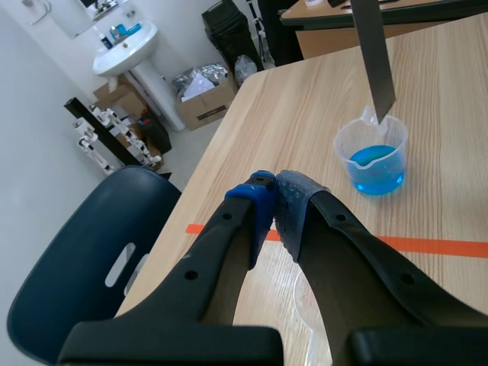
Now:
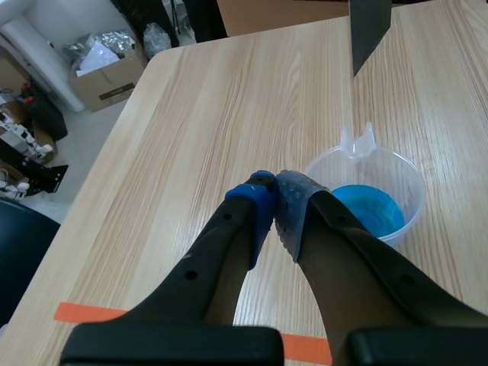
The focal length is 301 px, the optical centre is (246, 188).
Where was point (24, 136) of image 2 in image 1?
[142, 148]
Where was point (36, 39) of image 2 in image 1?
[154, 75]
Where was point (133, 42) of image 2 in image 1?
[226, 71]
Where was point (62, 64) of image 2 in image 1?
[171, 93]
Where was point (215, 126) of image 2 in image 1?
[288, 122]
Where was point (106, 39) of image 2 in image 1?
[205, 71]
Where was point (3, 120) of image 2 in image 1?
[129, 136]
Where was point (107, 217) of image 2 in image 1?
[215, 179]
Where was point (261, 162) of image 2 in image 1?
[318, 141]
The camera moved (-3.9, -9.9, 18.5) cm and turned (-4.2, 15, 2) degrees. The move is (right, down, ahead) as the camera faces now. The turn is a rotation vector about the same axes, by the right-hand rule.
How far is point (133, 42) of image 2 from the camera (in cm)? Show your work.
Match in image 1: (226, 71)
Lens distortion: small
Without the rotation = (226, 71) rotated by (4.2, -15, -2) degrees = (136, 39)
Parallax in x = 136 − 133 = 3 px, too small to triangulate
Estimated depth ≈ 199.4 cm
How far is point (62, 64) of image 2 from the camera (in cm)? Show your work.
Match in image 1: (171, 93)
Lens distortion: small
Without the rotation = (171, 93) rotated by (4.2, -15, -2) degrees = (71, 60)
Parallax in x = 71 − 62 = 9 px, too small to triangulate
Estimated depth ≈ 200.3 cm
